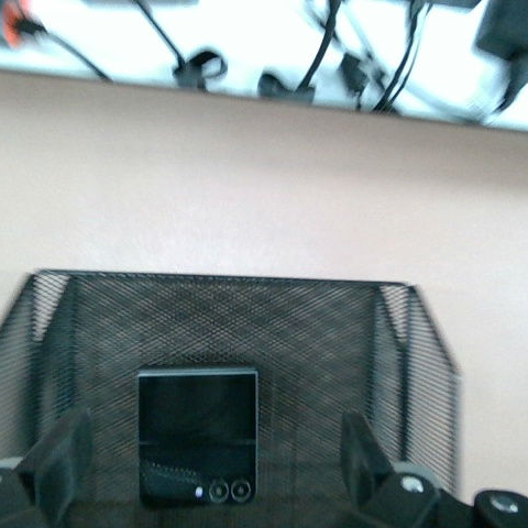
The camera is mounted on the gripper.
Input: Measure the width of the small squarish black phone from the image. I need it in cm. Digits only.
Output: 8
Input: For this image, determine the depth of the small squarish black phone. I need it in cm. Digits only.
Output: 27
